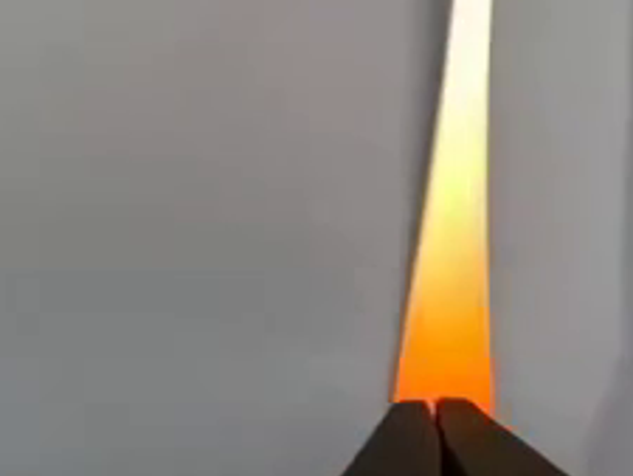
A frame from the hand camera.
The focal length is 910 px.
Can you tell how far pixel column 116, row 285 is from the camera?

11.8cm

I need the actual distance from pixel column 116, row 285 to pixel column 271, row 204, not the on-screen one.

2.3cm

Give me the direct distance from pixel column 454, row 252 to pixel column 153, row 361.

4.4cm

